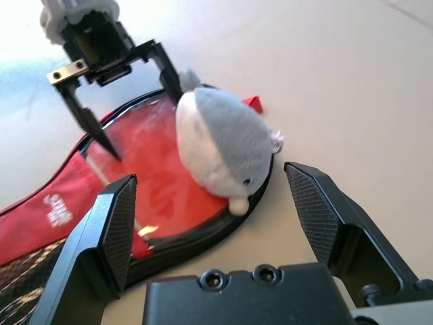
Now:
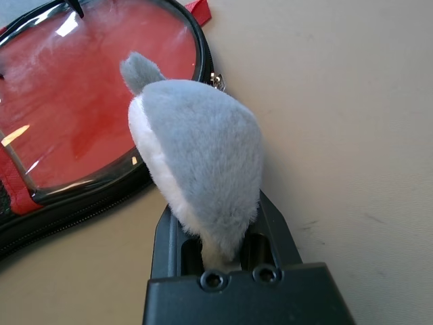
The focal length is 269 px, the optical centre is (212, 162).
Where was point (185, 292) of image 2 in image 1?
on the gripper
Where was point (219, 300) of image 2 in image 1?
on the gripper
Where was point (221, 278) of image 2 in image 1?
on the gripper
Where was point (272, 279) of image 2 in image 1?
on the gripper
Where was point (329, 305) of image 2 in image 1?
on the gripper
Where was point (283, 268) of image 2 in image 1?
on the gripper
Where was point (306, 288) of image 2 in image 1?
on the gripper
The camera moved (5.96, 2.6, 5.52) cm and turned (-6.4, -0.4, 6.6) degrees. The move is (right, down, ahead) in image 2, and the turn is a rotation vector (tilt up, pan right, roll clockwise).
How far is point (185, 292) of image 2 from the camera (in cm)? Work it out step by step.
Match in image 1: it moves with the camera, so can't triangulate
Estimated depth: about 6.2 cm
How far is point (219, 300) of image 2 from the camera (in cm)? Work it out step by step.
Match in image 1: it moves with the camera, so can't triangulate
Estimated depth: about 5.9 cm
